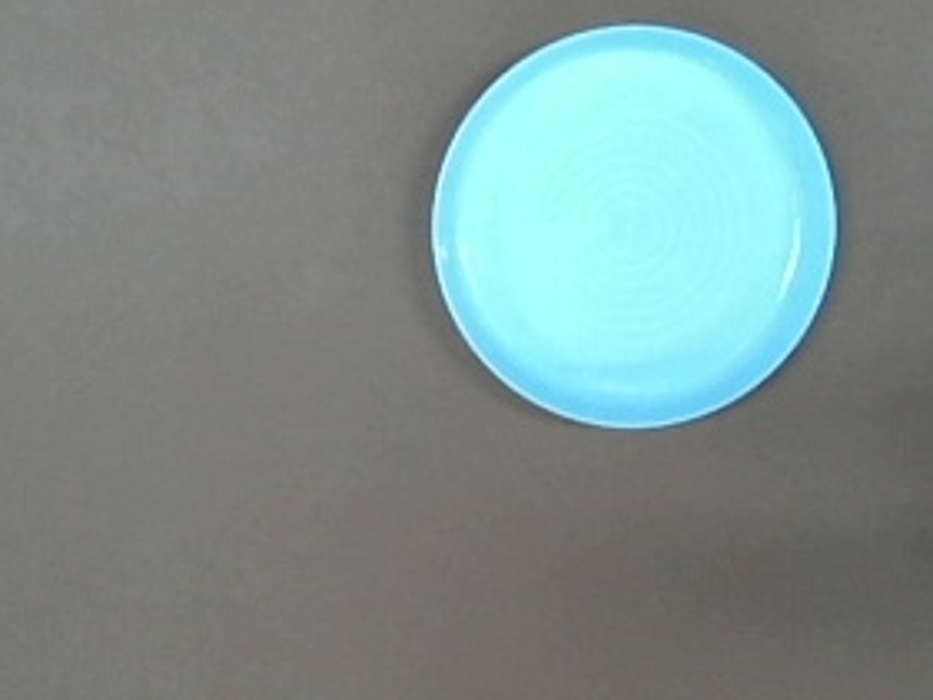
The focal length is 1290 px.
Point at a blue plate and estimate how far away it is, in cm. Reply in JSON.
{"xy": [635, 227], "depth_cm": 60.8}
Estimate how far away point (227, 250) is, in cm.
61.8
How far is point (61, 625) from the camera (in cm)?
63.4
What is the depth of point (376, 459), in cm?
62.5
